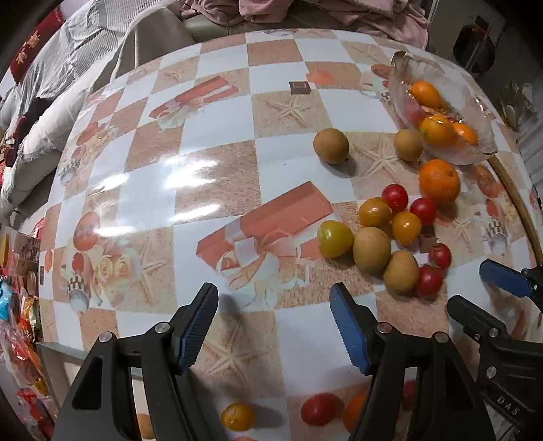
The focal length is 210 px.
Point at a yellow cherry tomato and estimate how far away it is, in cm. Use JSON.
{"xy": [334, 236], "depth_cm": 11.3}
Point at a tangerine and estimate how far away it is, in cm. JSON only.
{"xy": [438, 176], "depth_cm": 11.0}
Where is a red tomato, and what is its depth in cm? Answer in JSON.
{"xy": [394, 193], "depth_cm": 11.9}
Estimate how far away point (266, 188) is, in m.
0.14
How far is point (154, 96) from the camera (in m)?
0.19
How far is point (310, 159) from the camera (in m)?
0.15
